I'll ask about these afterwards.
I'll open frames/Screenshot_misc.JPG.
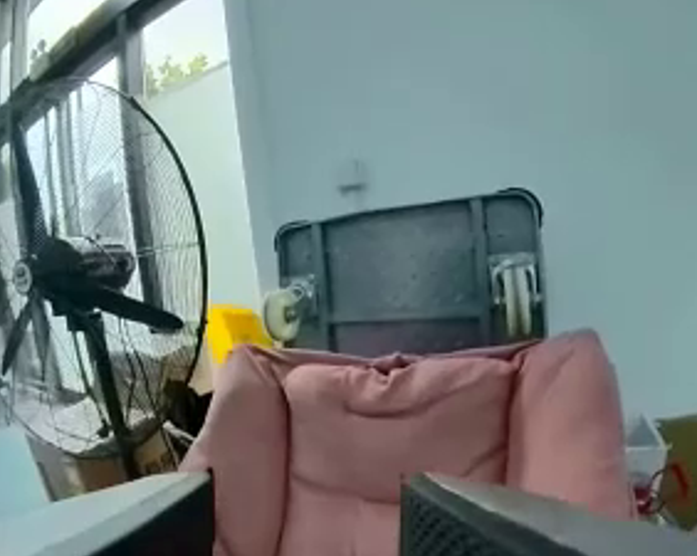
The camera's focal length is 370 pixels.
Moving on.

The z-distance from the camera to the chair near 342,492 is 56 cm.
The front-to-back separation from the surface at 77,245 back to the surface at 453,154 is 38 cm.
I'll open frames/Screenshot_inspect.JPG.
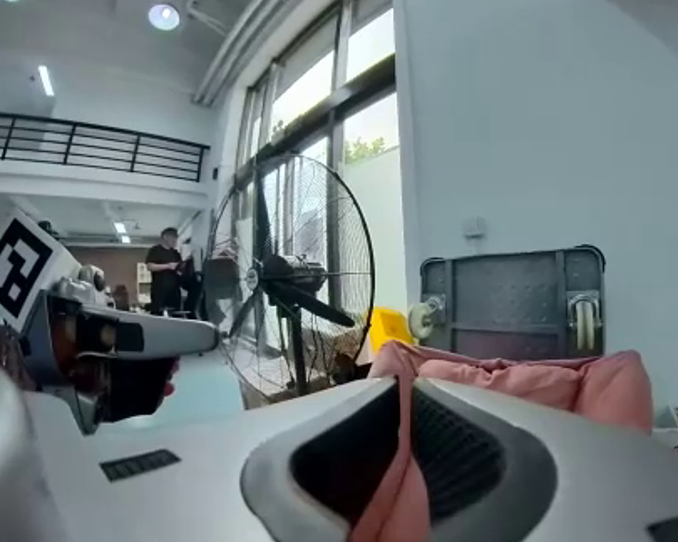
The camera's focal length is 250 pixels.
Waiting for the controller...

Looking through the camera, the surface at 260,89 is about 397 cm away.
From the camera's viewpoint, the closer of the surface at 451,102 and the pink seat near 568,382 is the pink seat near 568,382.
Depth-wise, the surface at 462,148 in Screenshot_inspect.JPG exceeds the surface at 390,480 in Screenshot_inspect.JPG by 52 cm.
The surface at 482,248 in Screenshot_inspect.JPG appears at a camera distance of 98 cm.
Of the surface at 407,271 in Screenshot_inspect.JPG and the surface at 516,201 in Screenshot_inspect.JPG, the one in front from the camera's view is the surface at 516,201 in Screenshot_inspect.JPG.
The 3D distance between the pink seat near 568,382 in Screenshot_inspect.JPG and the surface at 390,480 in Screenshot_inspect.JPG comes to 46 cm.
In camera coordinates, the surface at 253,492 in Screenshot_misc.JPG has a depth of 55 cm.
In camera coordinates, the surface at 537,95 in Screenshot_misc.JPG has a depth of 92 cm.
